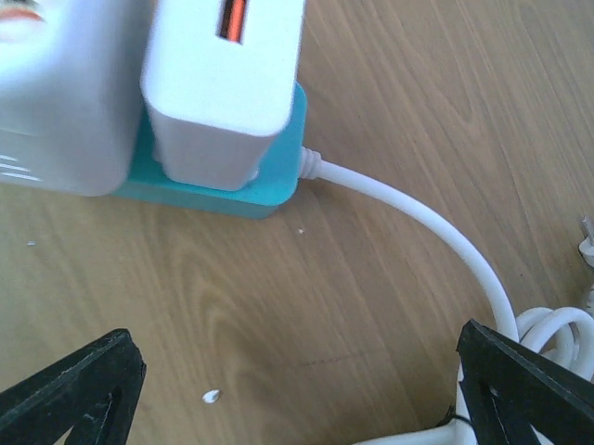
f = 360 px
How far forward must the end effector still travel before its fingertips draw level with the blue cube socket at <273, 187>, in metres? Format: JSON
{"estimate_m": 0.045}

